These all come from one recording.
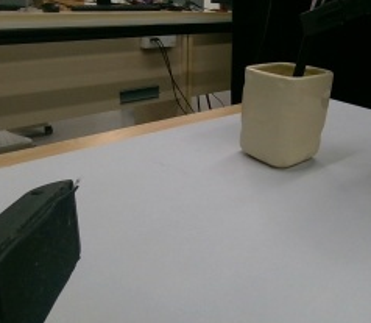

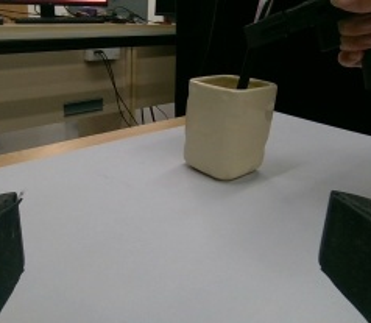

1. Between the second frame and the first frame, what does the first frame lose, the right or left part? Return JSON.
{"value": "right"}
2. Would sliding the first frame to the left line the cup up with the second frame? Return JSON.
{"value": "yes"}
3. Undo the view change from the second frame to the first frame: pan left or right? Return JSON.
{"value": "right"}
